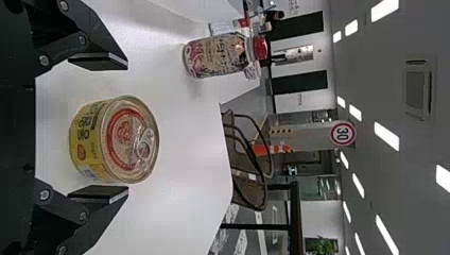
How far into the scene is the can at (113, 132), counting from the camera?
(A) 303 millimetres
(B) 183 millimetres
(B) 183 millimetres
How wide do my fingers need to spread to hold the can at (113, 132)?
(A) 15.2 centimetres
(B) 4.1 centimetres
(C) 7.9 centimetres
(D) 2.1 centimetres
(C) 7.9 centimetres
